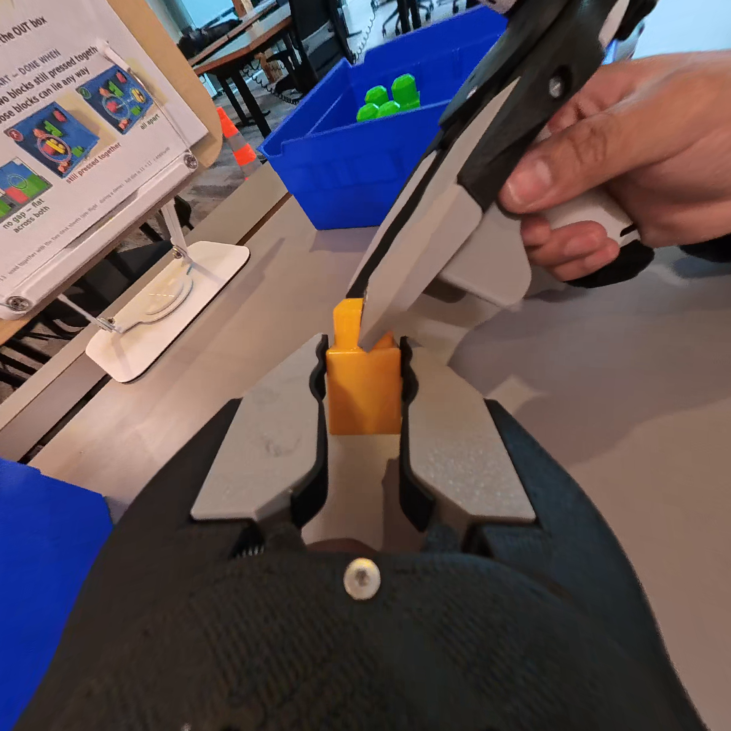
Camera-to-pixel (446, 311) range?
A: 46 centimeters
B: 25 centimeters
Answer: B
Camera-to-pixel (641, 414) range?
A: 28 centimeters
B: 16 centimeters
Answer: B
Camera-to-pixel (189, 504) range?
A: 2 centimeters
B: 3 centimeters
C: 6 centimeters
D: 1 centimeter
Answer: C
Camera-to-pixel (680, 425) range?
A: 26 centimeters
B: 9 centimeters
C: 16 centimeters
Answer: C
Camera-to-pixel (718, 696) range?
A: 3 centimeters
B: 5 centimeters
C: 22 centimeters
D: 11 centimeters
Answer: D
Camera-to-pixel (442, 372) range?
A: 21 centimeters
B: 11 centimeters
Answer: B
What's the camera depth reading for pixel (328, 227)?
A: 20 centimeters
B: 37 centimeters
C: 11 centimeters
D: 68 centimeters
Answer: B
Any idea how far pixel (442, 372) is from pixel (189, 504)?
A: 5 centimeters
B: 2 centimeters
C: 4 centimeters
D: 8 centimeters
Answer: D
